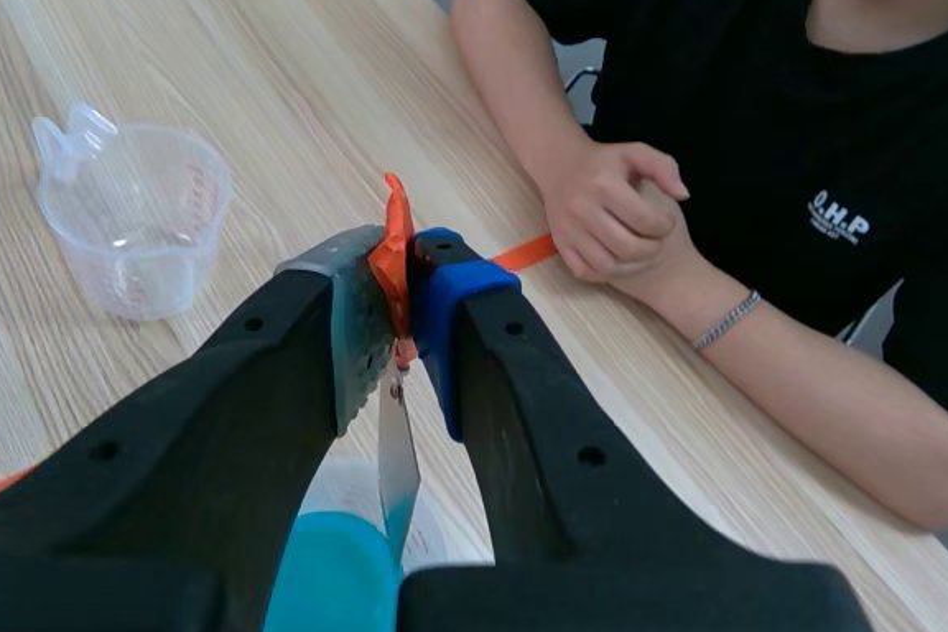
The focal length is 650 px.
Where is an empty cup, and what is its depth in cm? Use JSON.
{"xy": [132, 218], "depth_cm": 40.4}
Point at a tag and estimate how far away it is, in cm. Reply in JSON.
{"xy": [394, 264], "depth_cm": 11.9}
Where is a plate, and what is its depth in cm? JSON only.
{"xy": [348, 486], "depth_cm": 36.7}
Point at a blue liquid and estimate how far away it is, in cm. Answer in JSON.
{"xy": [333, 578], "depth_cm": 32.0}
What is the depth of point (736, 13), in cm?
51.6
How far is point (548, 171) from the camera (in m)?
0.539
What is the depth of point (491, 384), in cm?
8.6
